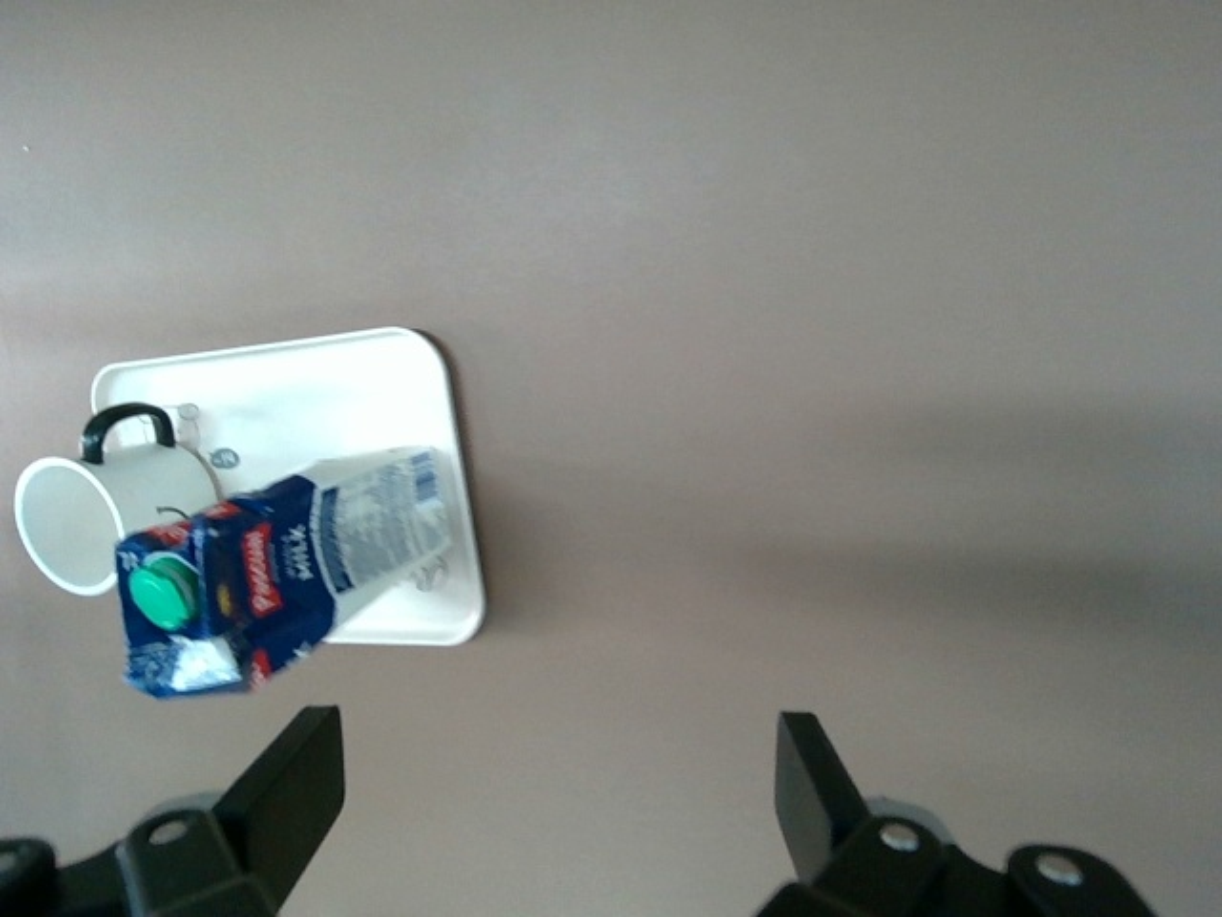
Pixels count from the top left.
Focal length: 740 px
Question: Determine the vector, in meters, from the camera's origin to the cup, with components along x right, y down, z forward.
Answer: [-0.389, 0.032, 0.530]

